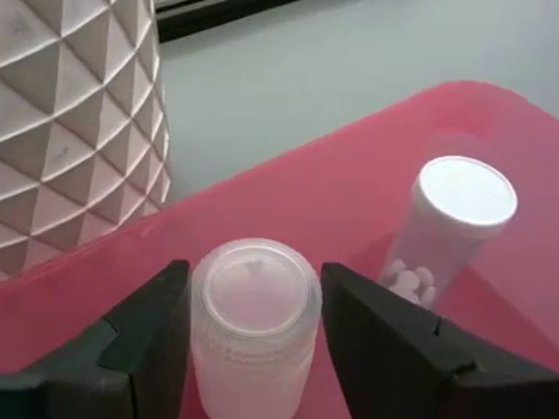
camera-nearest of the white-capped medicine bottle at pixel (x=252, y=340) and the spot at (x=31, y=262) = white-capped medicine bottle at pixel (x=252, y=340)
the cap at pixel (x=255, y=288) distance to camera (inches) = 4
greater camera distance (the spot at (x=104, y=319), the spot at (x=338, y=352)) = spot at (x=338, y=352)
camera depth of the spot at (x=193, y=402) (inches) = 6
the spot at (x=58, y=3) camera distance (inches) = 4
